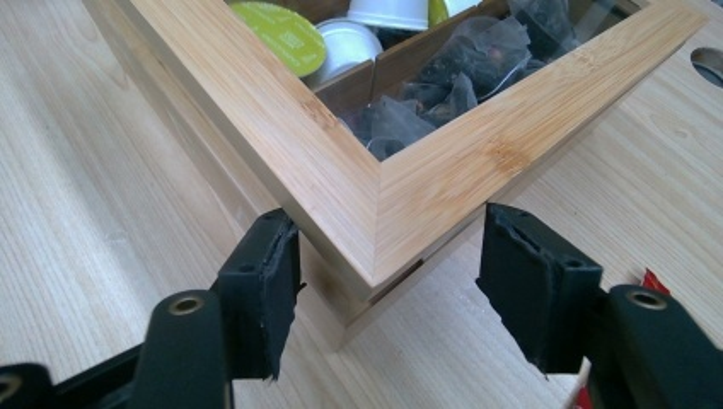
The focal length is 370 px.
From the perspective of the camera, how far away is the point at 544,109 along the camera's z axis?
0.130m

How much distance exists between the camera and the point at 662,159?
25.3 cm

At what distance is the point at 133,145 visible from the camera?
21.1 centimetres

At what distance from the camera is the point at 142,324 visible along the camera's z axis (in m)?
0.170

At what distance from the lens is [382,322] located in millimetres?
182

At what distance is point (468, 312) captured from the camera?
0.190 metres

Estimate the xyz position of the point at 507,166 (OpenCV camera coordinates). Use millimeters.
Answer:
(37, -10, 94)

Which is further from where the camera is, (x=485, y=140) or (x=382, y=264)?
(x=485, y=140)

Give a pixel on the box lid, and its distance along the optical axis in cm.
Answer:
[502,128], 10.5 cm

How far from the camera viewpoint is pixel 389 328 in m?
0.182

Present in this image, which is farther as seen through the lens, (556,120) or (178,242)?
(178,242)

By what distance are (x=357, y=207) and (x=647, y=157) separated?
262 mm

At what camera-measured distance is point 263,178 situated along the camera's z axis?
0.294 feet

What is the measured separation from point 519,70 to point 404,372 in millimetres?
152

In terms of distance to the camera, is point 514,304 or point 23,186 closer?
point 514,304

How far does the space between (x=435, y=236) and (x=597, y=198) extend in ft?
0.657

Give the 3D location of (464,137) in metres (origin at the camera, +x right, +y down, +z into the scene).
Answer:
(0.027, -0.018, 0.097)

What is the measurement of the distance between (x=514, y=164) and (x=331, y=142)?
47 mm
